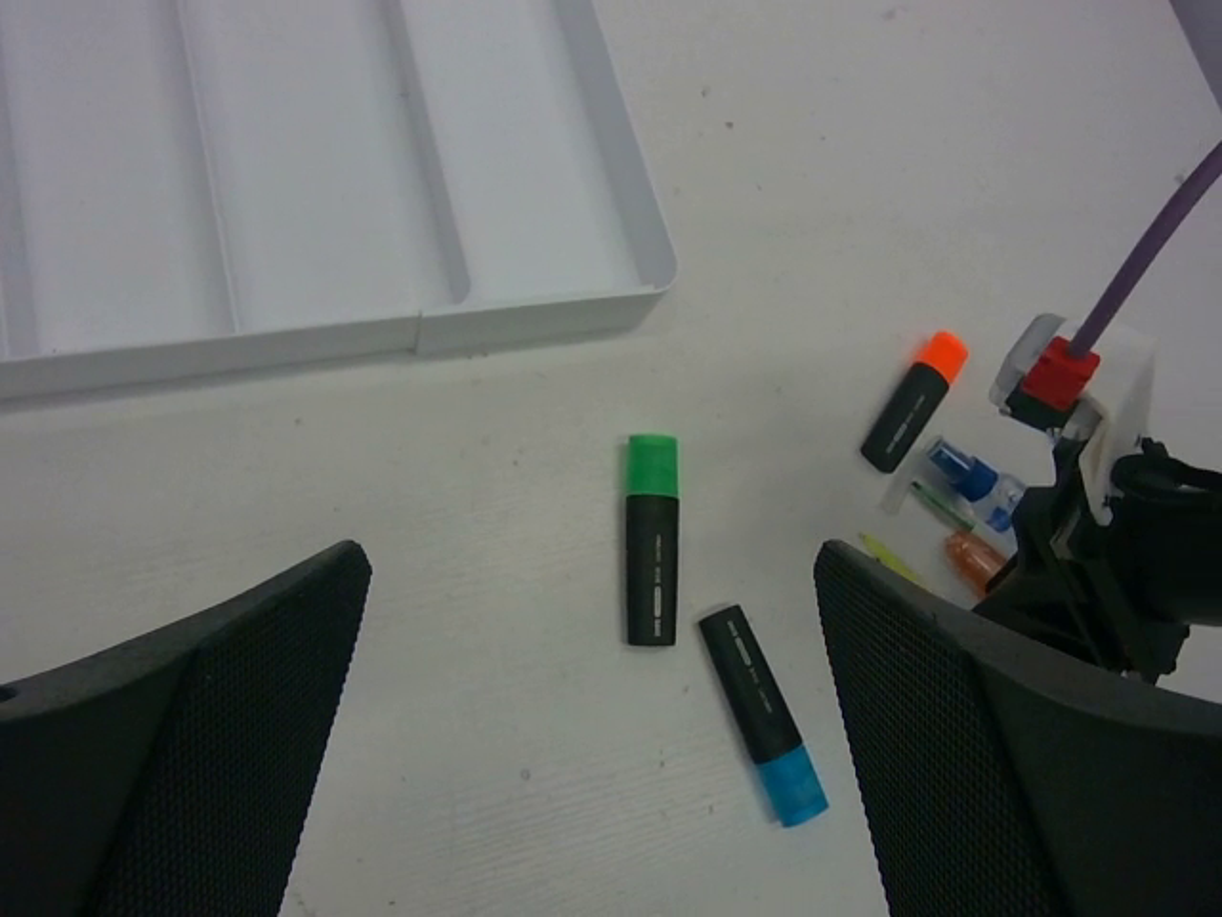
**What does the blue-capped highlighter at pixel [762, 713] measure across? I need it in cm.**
2.6 centimetres or so.

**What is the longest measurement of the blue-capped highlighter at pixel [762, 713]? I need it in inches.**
4.2 inches.

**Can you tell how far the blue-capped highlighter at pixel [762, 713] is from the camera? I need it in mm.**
The camera is 357 millimetres from the blue-capped highlighter at pixel [762, 713].

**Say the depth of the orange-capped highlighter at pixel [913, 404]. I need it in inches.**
Its depth is about 17.3 inches.

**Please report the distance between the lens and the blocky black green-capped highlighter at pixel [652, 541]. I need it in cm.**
It's about 36.3 centimetres away.

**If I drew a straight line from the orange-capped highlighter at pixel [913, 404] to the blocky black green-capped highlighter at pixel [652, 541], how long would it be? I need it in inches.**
~7.5 inches

